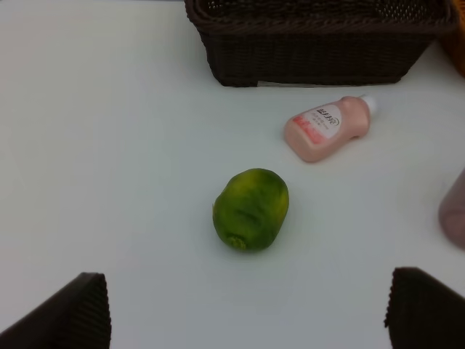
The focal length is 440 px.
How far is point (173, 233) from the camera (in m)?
0.40
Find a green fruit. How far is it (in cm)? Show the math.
Pixel: (250, 208)
Edges: (233, 248), (267, 170)
Apparent size = sqrt((267 - 233)^2 + (248 - 170)^2) = 85 px
Physical size ≈ 7.4 cm
Depth = focal length * physical size / apparent size = 440 * 7.4 / 85 = 38.3 cm
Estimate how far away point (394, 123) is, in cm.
49.0
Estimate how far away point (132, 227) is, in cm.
39.6
